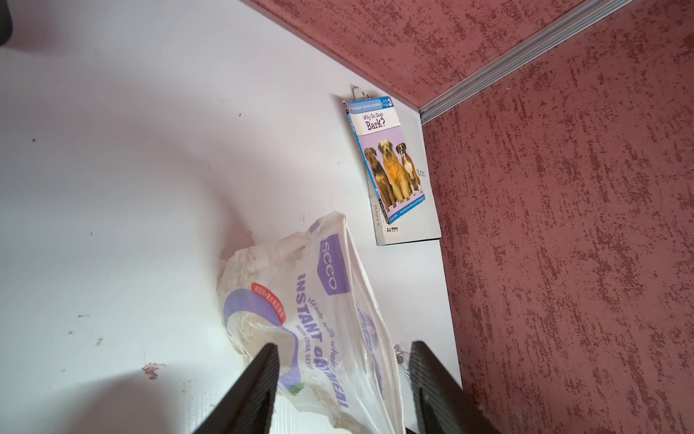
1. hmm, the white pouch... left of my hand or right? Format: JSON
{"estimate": "left"}
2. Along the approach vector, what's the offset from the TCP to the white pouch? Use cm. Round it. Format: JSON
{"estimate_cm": 6}
